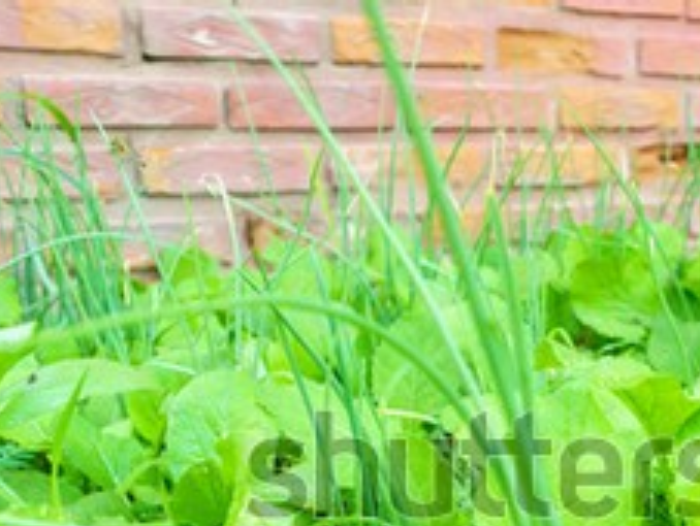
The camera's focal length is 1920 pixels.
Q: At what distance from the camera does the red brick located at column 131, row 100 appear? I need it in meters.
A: 1.93
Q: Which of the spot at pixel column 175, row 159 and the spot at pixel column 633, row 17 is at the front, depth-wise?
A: spot at pixel column 175, row 159
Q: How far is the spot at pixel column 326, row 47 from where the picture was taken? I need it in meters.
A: 2.09
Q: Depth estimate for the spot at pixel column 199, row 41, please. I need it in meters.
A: 1.98
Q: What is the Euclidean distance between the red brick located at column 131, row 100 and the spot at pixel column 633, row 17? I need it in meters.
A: 0.69
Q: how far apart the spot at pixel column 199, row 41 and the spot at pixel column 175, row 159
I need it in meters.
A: 0.12
